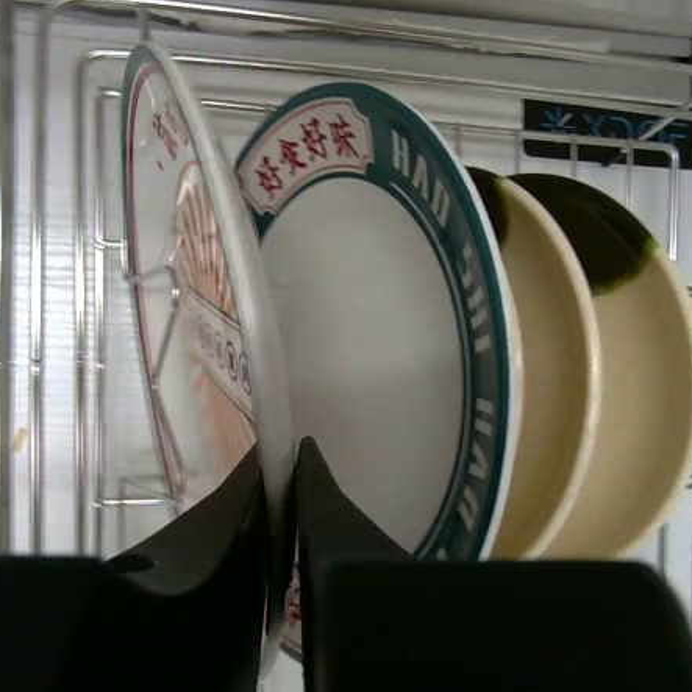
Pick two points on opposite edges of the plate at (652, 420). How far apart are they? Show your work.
Physical size ~ 11.2 cm
Edge pixels: (601, 192), (634, 547)
Apparent size = sqrt((634 - 601)**2 + (547 - 192)**2) = 357 px
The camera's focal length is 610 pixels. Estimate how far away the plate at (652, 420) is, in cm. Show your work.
Distance from the camera = focal length * physical size / apparent size = 610 * 11.2 / 357 = 19.1 cm
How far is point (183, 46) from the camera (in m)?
0.28
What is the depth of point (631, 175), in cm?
32.7
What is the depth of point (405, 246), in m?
0.17
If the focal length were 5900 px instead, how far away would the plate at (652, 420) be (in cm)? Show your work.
Distance from the camera = focal length * physical size / apparent size = 5900 * 11.2 / 357 = 185.1 cm
